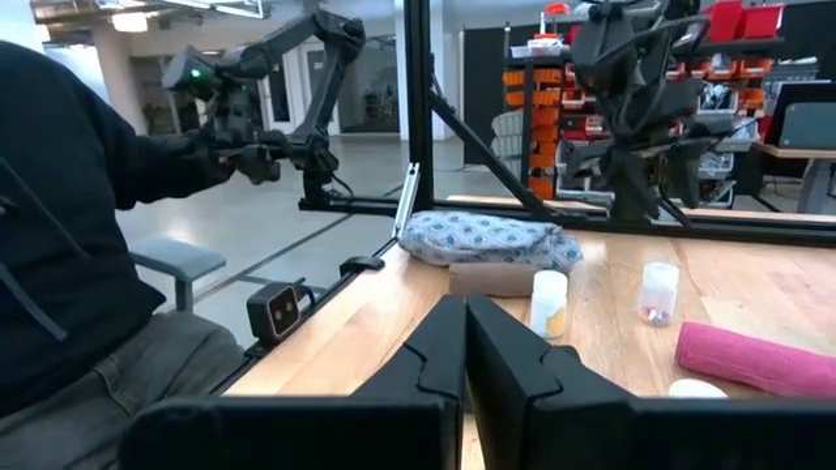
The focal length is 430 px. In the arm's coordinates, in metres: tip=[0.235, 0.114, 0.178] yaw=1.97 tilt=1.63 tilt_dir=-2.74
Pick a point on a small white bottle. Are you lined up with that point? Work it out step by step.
Small white bottle: at (660, 278)
Spot straight below the gripper: below the picture
Gap right in the picture ≈ 0.230 m
Gap up in the picture ≈ 0.306 m
Picture right, in the arm's axes = (cos(yaw), sin(yaw)) = (cos(1.97), sin(1.97)) = (-0.389, 0.921)
Picture up, in the arm's axes = (-sin(yaw), cos(yaw)) = (-0.921, -0.389)
Move = gap right * picture right + gap up * picture up = 0.230 * (-0.389, 0.921) + 0.306 * (-0.921, -0.389) = (-0.371, 0.093) m
New position = tip + move = (0.235, 0.114) + (-0.371, 0.093) = (-0.136, 0.207) m
Distance to move = sqrt((-0.371)^2 + 0.093^2) = 0.382 m
Lined up (within 0.02 m)? 0.382 >= 0.02, so no
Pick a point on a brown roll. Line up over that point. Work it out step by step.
Brown roll: at (500, 280)
Spot straight below the gripper: below the picture
Gap right in the picture ≈ 0.076 m
Gap up in the picture ≈ 0.363 m
Picture right, in the arm's axes = (cos(yaw), sin(yaw)) = (cos(1.97), sin(1.97)) = (-0.389, 0.921)
Picture up, in the arm's axes = (-sin(yaw), cos(yaw)) = (-0.921, -0.389)
Move = gap right * picture right + gap up * picture up = 0.076 * (-0.389, 0.921) + 0.363 * (-0.921, -0.389) = (-0.364, -0.071) m
New position = tip + move = (0.235, 0.114) + (-0.364, -0.071) = (-0.129, 0.043) m
Distance to move = sqrt((-0.364)^2 + (-0.071)^2) = 0.371 m
Already lined up (within 0.02 m)? 0.371 >= 0.02, so no
